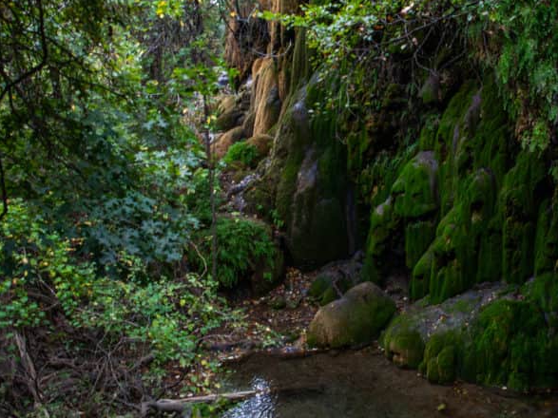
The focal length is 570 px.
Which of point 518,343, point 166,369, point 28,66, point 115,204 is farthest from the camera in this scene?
point 518,343

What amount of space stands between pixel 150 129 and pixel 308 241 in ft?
28.8

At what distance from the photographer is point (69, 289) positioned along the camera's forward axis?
4.92m

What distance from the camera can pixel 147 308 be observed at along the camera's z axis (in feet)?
16.7

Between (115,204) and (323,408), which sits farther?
(323,408)

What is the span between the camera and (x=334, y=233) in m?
12.7

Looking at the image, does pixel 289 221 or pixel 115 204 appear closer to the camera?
pixel 115 204

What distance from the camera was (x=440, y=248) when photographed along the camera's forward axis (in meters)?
9.26

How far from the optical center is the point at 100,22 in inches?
117

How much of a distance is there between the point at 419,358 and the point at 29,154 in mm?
6437

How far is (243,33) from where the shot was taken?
56.1 feet

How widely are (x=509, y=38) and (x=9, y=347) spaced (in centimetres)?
643

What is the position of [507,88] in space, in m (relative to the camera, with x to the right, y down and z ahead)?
(3.17, -1.67, 7.61)

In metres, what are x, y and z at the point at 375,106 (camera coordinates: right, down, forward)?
(1.99, -2.11, 11.59)

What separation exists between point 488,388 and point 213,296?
3.91 metres

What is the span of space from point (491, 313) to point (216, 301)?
380 centimetres

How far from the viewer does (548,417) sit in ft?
20.7

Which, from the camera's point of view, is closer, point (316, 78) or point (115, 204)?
point (115, 204)

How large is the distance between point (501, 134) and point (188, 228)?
5857 millimetres

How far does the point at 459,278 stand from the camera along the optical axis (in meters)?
8.89

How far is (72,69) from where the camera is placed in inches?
124

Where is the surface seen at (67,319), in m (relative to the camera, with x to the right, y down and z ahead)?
(-1.86, 0.98, 5.37)

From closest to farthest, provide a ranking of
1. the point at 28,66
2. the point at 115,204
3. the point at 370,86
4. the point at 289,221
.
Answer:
the point at 28,66
the point at 115,204
the point at 370,86
the point at 289,221
